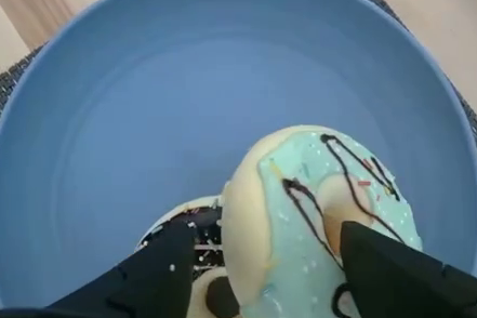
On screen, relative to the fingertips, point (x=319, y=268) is lower.
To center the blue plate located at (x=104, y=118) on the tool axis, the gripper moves 0.07 metres to the left and 0.02 metres up.
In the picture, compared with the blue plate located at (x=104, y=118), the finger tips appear lower.
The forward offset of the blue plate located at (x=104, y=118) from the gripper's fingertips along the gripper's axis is 0.06 metres.
